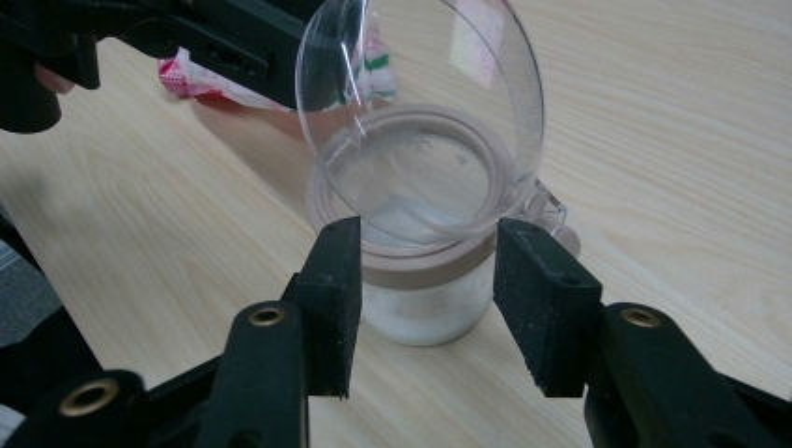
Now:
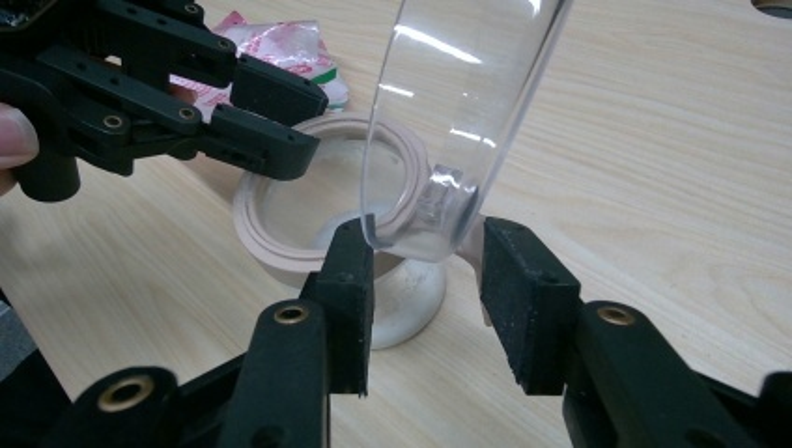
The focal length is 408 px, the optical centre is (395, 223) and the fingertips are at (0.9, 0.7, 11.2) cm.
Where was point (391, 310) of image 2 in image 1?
[438, 310]
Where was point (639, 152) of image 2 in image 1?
[692, 168]
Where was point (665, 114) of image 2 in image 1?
[720, 132]
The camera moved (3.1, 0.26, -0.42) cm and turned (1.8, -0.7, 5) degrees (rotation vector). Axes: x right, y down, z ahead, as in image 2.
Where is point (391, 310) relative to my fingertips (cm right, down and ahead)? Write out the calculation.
In image 1: (438, 310)
Lens distortion: small
Corrected for the turn = (438, 310) rotated by (-1.8, 0.7, -5) degrees = (451, 319)
Shift in x = 451 − 391 = 60 px
Pixels from centre = 451 − 395 = 56 px
Depth = (focal length × move right − pixels from centre × move ahead) / shift = (408 × 3.1 − 56 × (-0.42)) / 60 = (1264.8 − (-23.52)) / 60 = 1288.32 / 60 = 21.5 cm
Right of the camera = (x − centre x) × depth / focal length = (391 − 395) × 21.5 / 408 = -0.2 cm
Down from the camera = (y − centre y) × depth / focal length = (310 − 223) × 21.5 / 408 = 4.6 cm
Offset = (right, down, depth) − fingertips = (-0.2, 4.6, 21.5) − (0.9, 0.7, 11.2) = (-1.1, 3.9, 10.3) cm
Would closing now pinch that exact spot? no
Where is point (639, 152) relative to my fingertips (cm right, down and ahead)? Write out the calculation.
In image 1: (692, 168)
Lens distortion: small
Corrected for the turn = (692, 168) rotated by (-1.8, 0.7, -5) degrees = (693, 155)
Shift in x = 693 − 639 = 54 px
Pixels from centre = 693 − 395 = 298 px
Depth = (focal length × move right − pixels from centre × move ahead) / shift = (408 × 3.1 − 298 × (-0.42)) / 54 = (1264.8 − (-125.16)) / 54 = 1389.96 / 54 = 25.7 cm
Right of the camera ≈ 15.6 cm
Down from the camera ≈ -4.5 cm
Offset = (right, down, depth) − fingertips = (15.6, -4.5, 25.7) − (0.9, 0.7, 11.2) = (14.7, -5.2, 14.5) cm
Would closing now pinch that exact spot? no
